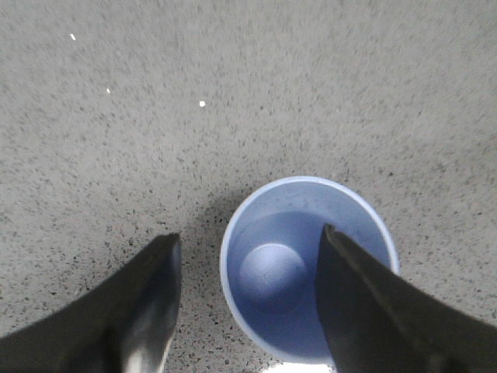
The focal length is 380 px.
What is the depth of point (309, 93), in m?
0.320
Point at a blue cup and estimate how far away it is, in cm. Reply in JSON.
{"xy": [269, 248], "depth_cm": 27.2}
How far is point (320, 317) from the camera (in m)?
0.114
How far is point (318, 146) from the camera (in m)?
0.303
